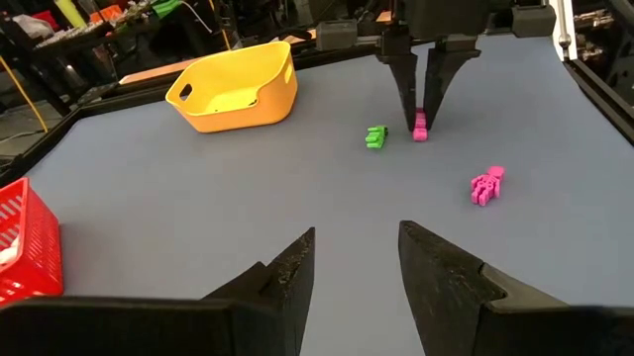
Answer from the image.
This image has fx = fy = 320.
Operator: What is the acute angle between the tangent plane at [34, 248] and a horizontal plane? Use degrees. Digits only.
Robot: 79
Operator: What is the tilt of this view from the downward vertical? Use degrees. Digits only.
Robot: 49
